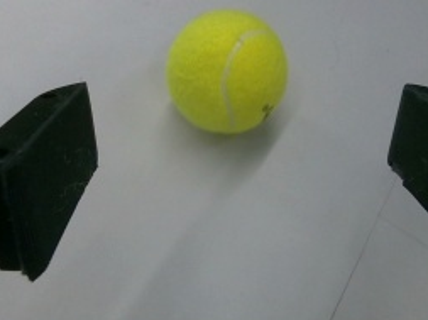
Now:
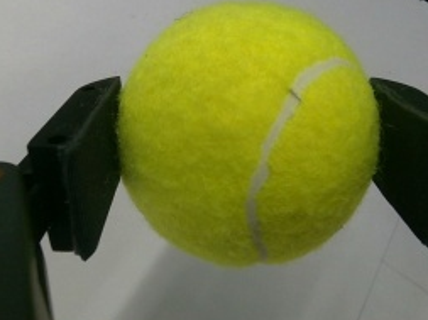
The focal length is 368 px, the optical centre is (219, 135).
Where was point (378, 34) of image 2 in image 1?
[376, 17]
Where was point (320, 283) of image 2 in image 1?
[320, 234]
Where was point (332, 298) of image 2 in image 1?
[330, 247]
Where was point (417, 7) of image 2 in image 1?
out of view
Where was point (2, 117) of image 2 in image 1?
[31, 91]
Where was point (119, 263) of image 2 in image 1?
[136, 214]
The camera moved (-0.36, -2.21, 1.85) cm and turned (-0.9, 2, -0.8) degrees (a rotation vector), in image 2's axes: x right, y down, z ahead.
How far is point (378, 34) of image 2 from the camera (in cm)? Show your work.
Match in image 1: (376, 17)
Lens distortion: small
Corrected for the turn = (376, 17) rotated by (0.9, -2, 0.8) degrees = (363, 14)
Parallax in y = 14 - 34 = -20 px
Pixels from centre = 14 - 135 = -121 px
Depth = (focal length * move down - pixels from centre * move ahead) / parallax = (368 * (-2.21) - (-121) * 1.85) / (-20) = (-813.28 - (-223.85)) / (-20) = -589.43 / (-20) = 29.5 cm
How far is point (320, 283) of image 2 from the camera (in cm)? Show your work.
Match in image 1: (320, 234)
Lens distortion: small
Corrected for the turn = (320, 234) rotated by (0.9, -2, 0.8) degrees = (305, 228)
Parallax in y = 228 - 283 = -55 px
Pixels from centre = 228 - 135 = 93 px
Depth = (focal length * move down - pixels from centre * move ahead) / parallax = (368 * (-2.21) - 93 * 1.85) / (-55) = (-813.28 - 172.05) / (-55) = -985.33 / (-55) = 17.9 cm
